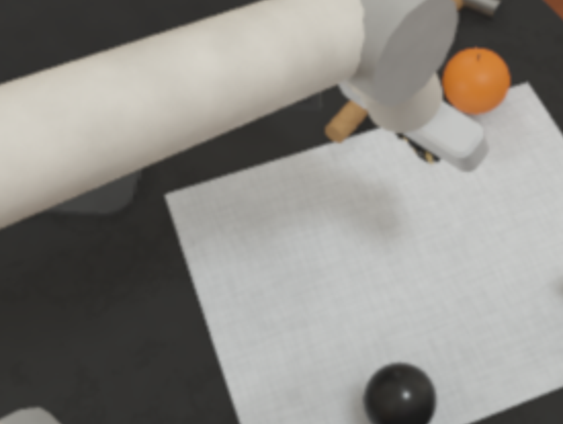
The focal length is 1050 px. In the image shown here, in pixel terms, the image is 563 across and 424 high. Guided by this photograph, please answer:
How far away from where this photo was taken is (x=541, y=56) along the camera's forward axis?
4.016ft

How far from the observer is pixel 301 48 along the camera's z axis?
0.695 m

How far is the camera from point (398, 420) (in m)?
0.919

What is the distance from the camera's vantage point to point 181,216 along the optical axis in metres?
1.132

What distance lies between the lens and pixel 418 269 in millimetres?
1067

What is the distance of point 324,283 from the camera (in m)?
1.067

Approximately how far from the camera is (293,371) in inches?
39.93
